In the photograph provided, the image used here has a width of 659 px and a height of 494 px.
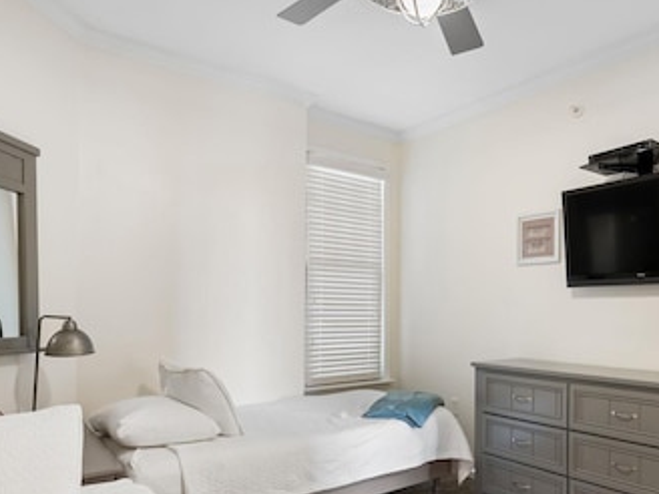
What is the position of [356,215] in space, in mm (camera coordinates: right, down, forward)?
(265, -239, 4546)

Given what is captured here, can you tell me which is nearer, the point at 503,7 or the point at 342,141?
the point at 503,7

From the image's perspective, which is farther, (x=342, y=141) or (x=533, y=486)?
(x=342, y=141)

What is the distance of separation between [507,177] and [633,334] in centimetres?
145

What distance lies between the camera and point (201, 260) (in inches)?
147

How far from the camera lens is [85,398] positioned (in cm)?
322

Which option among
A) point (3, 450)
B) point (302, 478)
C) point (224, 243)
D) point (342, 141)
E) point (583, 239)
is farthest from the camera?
point (342, 141)

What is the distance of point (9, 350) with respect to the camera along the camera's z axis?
2651 millimetres

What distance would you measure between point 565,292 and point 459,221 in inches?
44.1

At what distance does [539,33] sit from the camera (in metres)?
3.03

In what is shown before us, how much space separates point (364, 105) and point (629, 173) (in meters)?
2.05

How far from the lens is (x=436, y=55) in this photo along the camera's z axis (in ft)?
11.0

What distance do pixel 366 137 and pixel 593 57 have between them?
1.94 meters

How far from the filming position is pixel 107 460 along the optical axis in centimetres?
229

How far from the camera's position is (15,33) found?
2.94 m

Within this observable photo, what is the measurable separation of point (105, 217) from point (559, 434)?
9.53ft

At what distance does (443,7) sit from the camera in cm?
206

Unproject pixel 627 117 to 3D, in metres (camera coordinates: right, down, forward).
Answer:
(1.79, -0.76, 3.04)

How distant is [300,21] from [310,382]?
8.64ft

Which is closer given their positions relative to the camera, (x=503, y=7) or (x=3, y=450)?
(x=3, y=450)

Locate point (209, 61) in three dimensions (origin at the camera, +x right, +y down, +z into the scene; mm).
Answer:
(-721, -1162, 3748)

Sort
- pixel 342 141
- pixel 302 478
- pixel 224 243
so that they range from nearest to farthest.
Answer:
pixel 302 478, pixel 224 243, pixel 342 141

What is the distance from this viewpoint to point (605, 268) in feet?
9.62
